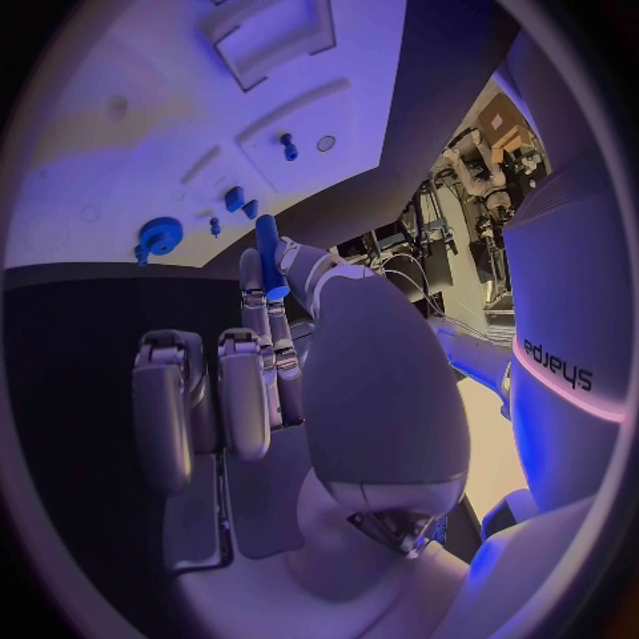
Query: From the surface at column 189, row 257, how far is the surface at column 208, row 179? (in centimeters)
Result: 18.0 cm.
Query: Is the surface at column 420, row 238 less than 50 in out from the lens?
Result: Yes.
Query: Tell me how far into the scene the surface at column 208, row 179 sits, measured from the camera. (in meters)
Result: 0.149 m.
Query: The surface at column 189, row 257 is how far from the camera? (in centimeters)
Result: 28.0 cm.
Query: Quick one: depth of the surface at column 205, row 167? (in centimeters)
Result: 13.4 cm.
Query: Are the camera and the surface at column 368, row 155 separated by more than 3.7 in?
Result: Yes.
